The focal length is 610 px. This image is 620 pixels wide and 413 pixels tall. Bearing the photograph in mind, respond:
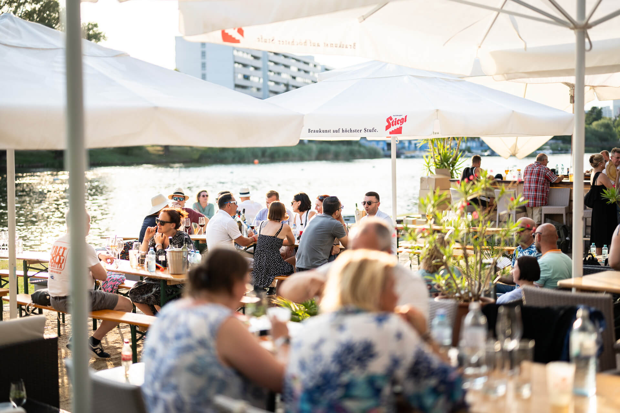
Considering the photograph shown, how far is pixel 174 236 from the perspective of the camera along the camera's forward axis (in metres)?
6.26

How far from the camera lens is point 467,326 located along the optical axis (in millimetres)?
2447

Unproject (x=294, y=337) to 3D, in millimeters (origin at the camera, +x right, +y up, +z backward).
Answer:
(-54, -463, -2145)

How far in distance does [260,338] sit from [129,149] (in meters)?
68.0

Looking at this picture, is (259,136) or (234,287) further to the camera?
(259,136)

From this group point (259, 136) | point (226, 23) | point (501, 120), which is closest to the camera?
point (226, 23)

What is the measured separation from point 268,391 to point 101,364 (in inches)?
140

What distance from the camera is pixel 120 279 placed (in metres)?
6.35

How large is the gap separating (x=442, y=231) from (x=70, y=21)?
112 inches

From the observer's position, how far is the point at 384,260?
2150 mm

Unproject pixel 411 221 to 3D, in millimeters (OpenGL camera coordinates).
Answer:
(1651, -250, -9922)

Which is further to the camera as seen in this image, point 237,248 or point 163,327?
point 237,248

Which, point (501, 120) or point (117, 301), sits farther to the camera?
point (501, 120)

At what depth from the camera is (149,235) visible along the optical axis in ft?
22.5

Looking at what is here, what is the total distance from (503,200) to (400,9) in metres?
7.33

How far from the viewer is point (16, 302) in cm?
486

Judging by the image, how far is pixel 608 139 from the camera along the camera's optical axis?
74.3 ft

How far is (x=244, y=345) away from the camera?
225 cm

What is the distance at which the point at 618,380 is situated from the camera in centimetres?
247

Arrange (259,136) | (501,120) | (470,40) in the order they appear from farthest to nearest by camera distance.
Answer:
(501,120) → (470,40) → (259,136)

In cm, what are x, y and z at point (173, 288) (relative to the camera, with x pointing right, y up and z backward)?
(-136, -82, -606)

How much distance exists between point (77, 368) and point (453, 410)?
132 cm

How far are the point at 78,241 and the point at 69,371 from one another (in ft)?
2.12
